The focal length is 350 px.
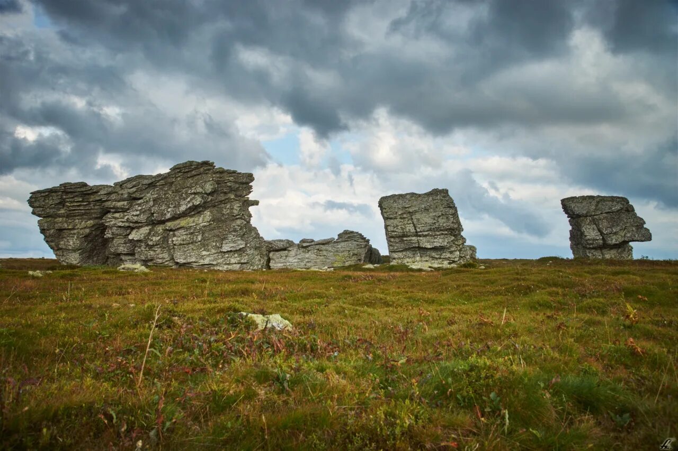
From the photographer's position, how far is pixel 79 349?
810 centimetres

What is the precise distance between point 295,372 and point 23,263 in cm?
6536

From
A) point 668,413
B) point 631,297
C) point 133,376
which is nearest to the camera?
point 668,413

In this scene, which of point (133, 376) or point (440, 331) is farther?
point (440, 331)

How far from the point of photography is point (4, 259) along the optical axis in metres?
57.1

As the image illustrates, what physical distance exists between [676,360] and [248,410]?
875 centimetres

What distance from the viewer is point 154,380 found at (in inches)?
229

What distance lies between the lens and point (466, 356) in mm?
7973

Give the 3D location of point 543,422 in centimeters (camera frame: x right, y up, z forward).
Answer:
(286, -276, 484)

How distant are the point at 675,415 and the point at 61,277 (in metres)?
35.5

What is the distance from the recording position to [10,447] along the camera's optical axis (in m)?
3.69

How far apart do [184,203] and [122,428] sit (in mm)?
53157

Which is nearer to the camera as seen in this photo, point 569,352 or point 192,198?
point 569,352

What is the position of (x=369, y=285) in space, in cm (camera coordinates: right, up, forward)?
(216, -429, 2456)

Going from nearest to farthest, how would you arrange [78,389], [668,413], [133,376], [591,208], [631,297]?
[668,413]
[78,389]
[133,376]
[631,297]
[591,208]

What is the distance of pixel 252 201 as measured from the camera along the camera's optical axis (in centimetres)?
5788

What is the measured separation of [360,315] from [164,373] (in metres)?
8.85

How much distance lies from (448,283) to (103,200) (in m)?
56.1

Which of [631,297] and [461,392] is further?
[631,297]

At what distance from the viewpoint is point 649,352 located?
798 centimetres

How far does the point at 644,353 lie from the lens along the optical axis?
7.89 meters

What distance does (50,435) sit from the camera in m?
3.90

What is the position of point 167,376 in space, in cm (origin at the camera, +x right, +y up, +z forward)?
(-316, -280, 638)
